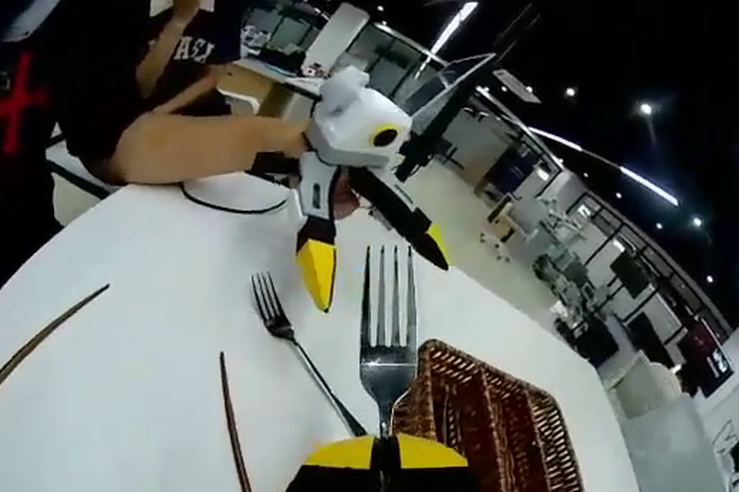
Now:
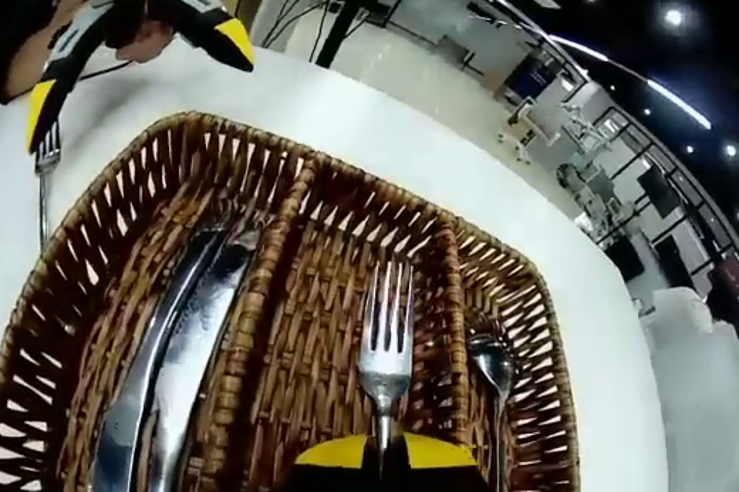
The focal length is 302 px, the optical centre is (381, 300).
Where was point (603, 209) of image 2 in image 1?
[577, 295]
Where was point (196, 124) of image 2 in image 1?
[436, 347]
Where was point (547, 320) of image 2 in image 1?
[560, 422]
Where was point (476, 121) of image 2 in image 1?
[460, 221]
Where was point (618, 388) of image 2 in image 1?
[596, 452]
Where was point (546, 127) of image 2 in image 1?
[525, 223]
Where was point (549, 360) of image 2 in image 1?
[562, 440]
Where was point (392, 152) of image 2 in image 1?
[471, 326]
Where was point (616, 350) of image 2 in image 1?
[593, 429]
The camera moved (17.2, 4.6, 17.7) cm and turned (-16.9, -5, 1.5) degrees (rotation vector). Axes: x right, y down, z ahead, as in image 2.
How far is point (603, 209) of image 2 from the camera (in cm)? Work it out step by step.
In image 1: (577, 295)
Lens distortion: too large to triangulate
Depth by eye: about 365.2 cm
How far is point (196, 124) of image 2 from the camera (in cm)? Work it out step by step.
In image 1: (436, 347)
Lens distortion: too large to triangulate
Depth by eye: about 11.0 cm
